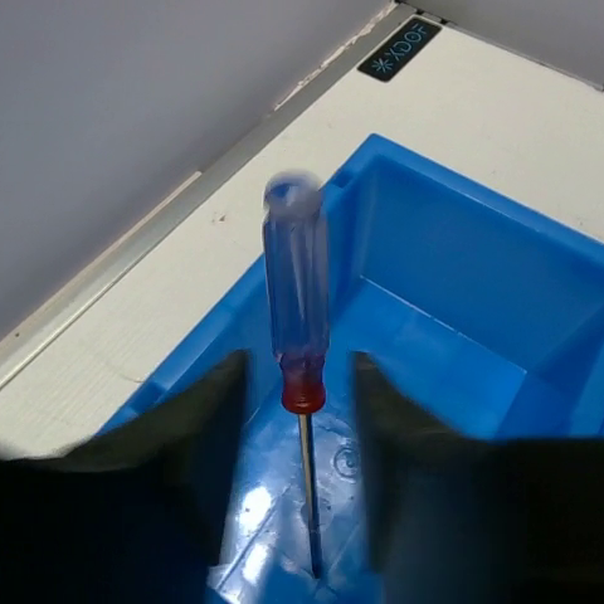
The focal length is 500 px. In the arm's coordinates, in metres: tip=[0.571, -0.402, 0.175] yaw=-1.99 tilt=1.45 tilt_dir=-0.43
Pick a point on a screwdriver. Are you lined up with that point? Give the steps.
Screwdriver: at (296, 302)
Where the gripper would land if it went straight down: (298, 362)
Error right in the image ≈ -0.001 m
Error up in the image ≈ 0.000 m
Image right, in the arm's axes = (cos(yaw), sin(yaw)) = (cos(-1.99), sin(-1.99)) = (-0.407, -0.913)
Image up, in the arm's axes = (-sin(yaw), cos(yaw)) = (0.913, -0.407)
Move = error right × image right + error up × image up = -0.001 × (-0.407, -0.913) + 0.000 × (0.913, -0.407) = (0.000, 0.001) m
New position = tip + move = (0.571, -0.402) + (0.000, 0.001) = (0.571, -0.401) m
Distance to move = √(0.000² + 0.001²) = 0.001 m
Lined up (within 0.02 m)? 0.001 < 0.02, so yes
